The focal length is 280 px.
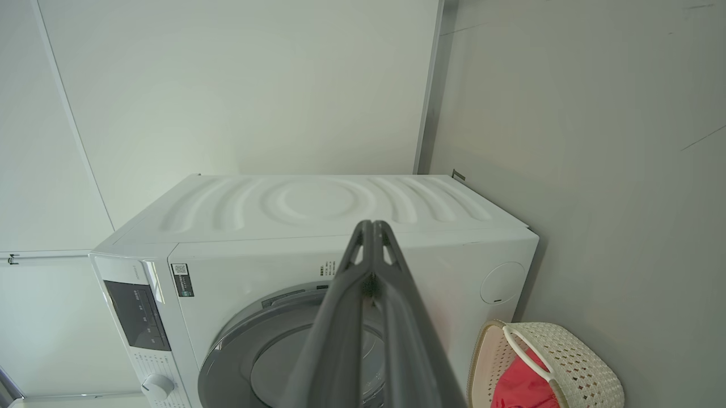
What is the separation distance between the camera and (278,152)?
0.77 meters

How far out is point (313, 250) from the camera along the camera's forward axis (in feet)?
1.25

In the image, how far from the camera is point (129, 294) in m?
0.35

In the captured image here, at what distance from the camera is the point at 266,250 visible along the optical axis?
0.36 metres

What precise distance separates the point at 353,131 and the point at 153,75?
0.50m

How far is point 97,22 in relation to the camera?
1.900ft

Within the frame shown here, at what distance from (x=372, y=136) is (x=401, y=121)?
0.308 feet

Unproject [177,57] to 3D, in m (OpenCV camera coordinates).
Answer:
(-0.430, -0.342, 0.641)

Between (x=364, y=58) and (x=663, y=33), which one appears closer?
(x=663, y=33)

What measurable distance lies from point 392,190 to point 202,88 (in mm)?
534

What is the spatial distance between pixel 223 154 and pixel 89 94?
0.32 m

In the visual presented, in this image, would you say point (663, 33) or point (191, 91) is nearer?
point (663, 33)

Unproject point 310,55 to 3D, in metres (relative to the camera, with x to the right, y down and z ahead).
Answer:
(-0.126, -0.368, 0.692)

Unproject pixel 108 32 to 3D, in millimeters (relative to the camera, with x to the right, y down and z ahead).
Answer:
(-563, -380, 590)

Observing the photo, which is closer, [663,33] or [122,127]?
[663,33]

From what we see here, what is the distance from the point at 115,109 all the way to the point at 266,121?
353mm

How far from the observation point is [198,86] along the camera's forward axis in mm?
675

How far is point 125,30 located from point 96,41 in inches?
2.68

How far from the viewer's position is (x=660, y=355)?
31.5 centimetres

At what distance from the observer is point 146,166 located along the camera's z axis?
722 millimetres

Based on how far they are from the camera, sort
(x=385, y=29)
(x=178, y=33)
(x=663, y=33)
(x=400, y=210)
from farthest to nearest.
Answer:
(x=385, y=29) > (x=178, y=33) > (x=400, y=210) > (x=663, y=33)

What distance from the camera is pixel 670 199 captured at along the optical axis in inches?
12.06

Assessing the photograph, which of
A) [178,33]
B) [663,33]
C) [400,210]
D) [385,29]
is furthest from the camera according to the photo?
[385,29]
